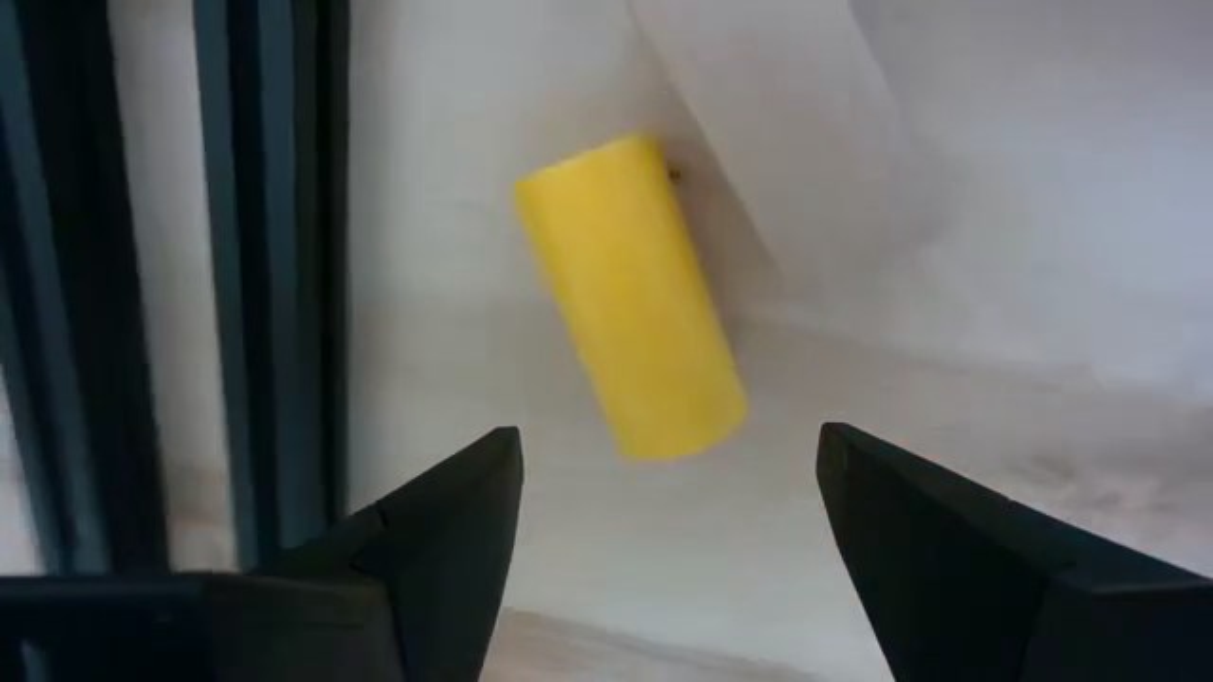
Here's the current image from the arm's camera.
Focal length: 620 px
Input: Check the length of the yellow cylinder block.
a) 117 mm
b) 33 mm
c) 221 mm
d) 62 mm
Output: d
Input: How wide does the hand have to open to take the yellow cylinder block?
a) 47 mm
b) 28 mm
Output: b
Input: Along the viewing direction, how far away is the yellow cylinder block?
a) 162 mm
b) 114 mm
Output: b
